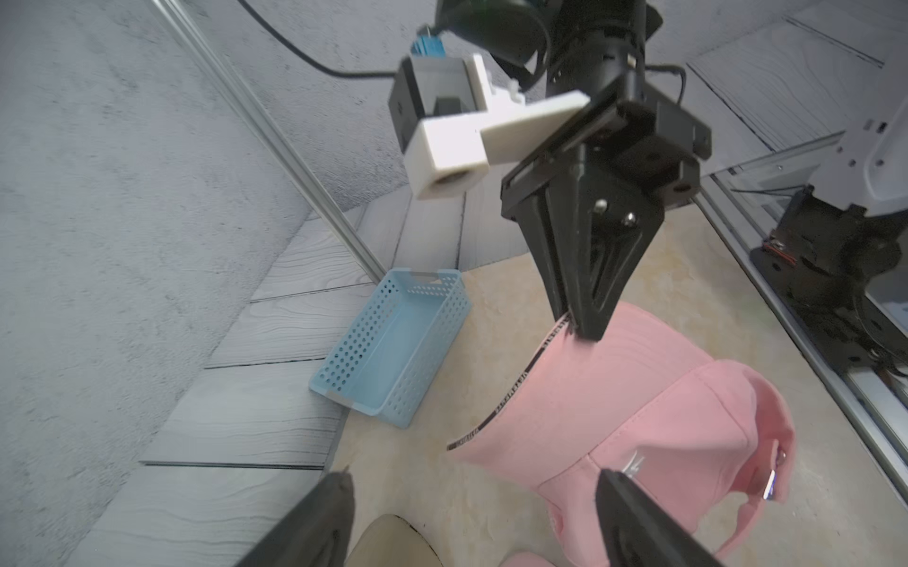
Q: how far ahead of the gripper tips is the brim @ x=628, y=363 along its axis
[A] 8 centimeters [B] 4 centimeters [C] 6 centimeters
A: [A] 8 centimeters
Q: Which direction, left or right, aligns the end effector with the brim @ x=628, y=363?
[A] right [B] left
A: [A] right
